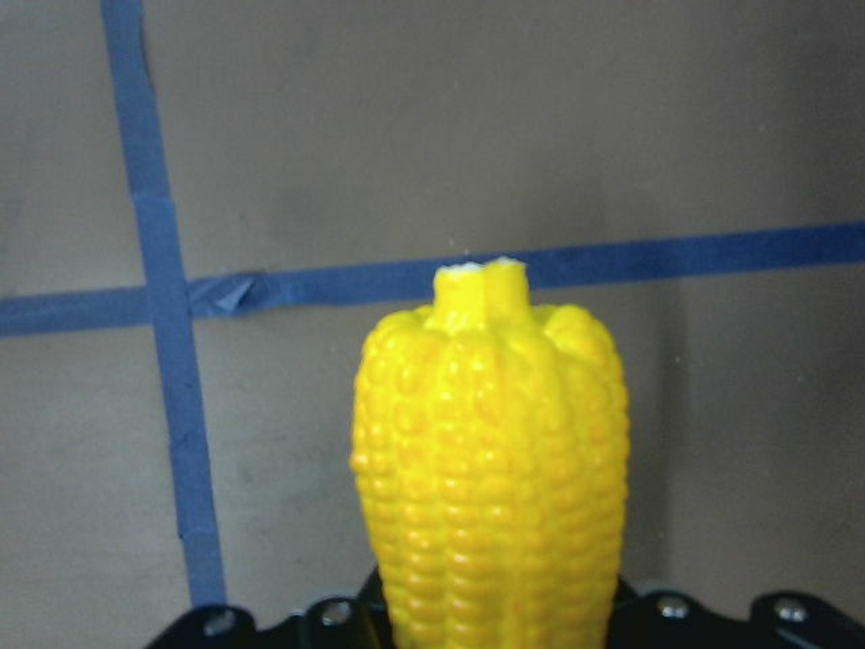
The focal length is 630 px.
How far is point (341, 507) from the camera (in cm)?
16.8
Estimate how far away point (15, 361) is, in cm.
16.3
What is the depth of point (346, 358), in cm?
16.2
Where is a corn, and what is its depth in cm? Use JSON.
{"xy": [491, 431], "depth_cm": 9.1}
